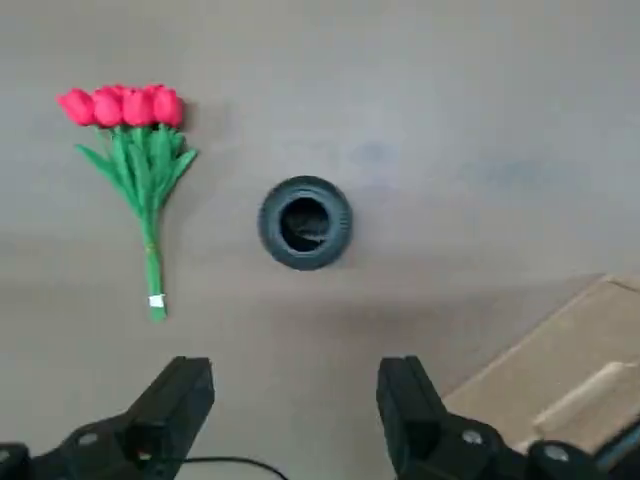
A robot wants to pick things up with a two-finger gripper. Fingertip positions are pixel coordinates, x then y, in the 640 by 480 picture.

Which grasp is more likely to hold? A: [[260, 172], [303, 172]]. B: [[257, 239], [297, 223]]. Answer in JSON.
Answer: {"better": "B", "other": "finger_hits_object"}

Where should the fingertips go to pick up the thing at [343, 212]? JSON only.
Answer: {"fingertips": [[295, 278], [316, 221]]}

